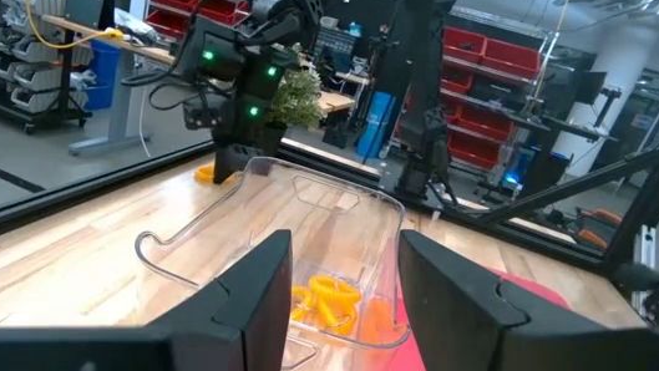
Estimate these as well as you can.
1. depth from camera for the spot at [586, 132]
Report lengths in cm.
around 348.7 cm
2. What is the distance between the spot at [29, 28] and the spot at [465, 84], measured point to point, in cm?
around 341.5 cm
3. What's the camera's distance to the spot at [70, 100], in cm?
around 273.7 cm
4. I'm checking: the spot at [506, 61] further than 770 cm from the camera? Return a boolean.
false
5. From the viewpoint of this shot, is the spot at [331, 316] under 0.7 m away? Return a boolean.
true
